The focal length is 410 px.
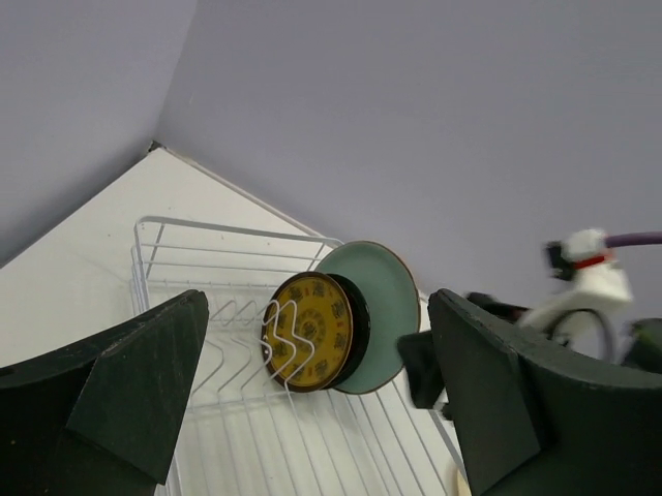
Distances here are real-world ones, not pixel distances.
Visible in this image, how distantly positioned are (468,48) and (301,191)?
14.68 inches

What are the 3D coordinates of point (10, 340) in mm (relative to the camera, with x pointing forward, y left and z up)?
(392, 316, -85)

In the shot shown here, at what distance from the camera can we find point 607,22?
0.563 metres

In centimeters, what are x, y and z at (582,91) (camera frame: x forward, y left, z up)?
(61.7, -38.4, 25.1)

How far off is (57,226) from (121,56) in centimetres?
22.6

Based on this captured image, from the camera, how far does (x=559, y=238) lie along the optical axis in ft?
2.525

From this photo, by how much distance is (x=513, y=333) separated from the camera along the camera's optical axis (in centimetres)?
9.9

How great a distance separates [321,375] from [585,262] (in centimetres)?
32.1

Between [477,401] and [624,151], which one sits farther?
[624,151]

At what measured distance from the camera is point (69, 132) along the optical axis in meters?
0.473

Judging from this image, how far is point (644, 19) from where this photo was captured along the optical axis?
556 mm

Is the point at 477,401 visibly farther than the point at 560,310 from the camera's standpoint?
No

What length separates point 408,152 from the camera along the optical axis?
2.335ft

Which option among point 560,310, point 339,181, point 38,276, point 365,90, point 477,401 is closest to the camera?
point 477,401

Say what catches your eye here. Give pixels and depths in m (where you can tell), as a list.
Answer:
- green plate (392,295): 0.492 m
- yellow plate (311,331): 0.503 m
- dish rack (187,233)

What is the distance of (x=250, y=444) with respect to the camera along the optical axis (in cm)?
44.8

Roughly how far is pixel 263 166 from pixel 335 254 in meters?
0.292

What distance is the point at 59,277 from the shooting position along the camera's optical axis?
1.512 feet
